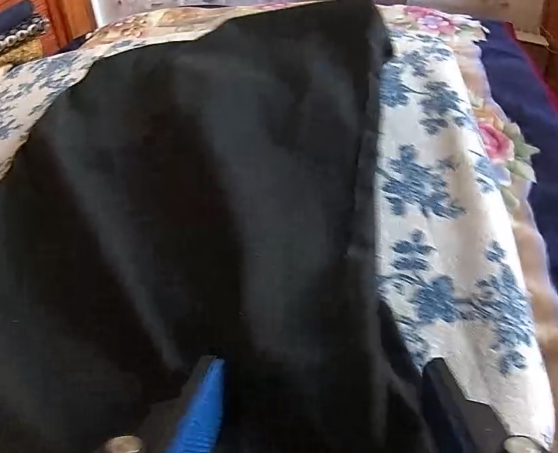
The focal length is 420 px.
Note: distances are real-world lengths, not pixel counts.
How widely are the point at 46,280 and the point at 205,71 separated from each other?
145 mm

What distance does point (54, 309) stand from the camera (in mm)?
165

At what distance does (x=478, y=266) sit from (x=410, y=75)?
0.169m

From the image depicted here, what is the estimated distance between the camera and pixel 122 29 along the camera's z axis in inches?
53.40

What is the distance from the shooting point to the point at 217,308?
0.476ft

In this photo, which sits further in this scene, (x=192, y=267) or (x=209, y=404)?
(x=192, y=267)

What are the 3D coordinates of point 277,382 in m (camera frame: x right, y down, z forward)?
(-0.001, 0.047, 0.121)

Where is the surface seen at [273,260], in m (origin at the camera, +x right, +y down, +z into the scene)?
(-0.002, 0.012, 0.154)

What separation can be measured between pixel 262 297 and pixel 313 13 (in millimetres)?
215

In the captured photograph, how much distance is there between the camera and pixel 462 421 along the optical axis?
7.8 cm

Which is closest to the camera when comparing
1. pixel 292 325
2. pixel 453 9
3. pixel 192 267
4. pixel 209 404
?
pixel 209 404

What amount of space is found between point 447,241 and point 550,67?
2039 millimetres

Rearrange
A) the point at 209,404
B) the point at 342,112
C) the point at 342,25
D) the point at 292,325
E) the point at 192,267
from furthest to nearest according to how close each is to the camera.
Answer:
1. the point at 342,25
2. the point at 342,112
3. the point at 192,267
4. the point at 292,325
5. the point at 209,404

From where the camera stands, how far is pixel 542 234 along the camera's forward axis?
0.525m

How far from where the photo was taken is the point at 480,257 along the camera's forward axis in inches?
6.46

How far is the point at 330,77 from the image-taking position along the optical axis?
0.733ft

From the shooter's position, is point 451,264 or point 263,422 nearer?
point 263,422

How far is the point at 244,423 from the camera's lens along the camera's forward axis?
11.9 cm

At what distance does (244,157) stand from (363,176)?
54mm

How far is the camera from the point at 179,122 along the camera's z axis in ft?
0.683

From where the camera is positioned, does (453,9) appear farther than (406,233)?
Yes

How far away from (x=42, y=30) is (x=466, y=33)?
3.809 feet

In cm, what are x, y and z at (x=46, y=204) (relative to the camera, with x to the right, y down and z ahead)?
(-12.2, -1.3, 19.6)
